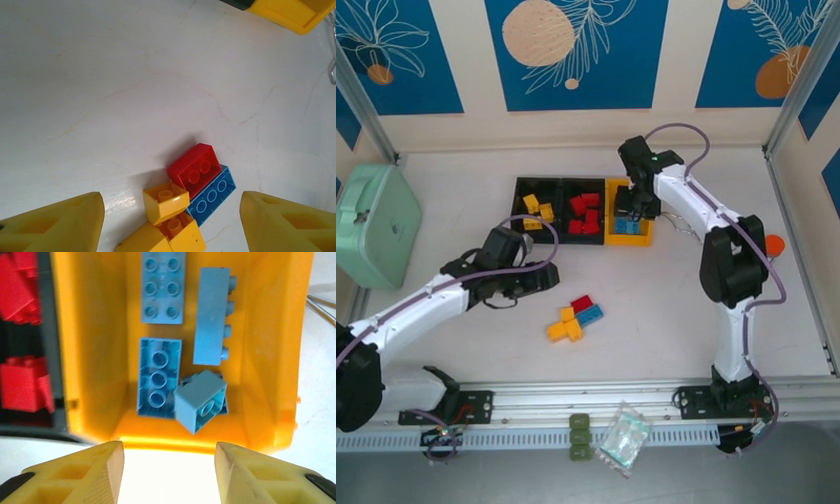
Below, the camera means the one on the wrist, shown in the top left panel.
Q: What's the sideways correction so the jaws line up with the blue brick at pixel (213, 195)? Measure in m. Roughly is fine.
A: right: 0.04 m
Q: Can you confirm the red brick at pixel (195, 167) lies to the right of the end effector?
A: yes
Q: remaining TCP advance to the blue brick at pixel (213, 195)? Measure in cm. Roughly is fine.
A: 9 cm
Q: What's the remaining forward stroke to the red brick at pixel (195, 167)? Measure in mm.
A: 96 mm
